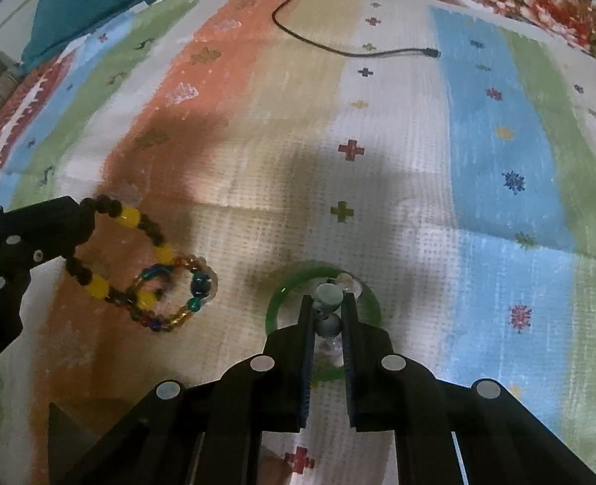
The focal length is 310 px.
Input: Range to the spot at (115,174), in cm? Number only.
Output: 24.8
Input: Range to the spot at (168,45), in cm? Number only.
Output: 32.7
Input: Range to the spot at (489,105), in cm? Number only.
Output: 24.2
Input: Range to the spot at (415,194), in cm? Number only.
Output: 20.9
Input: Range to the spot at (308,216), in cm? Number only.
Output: 21.5
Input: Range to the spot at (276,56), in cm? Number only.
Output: 29.1
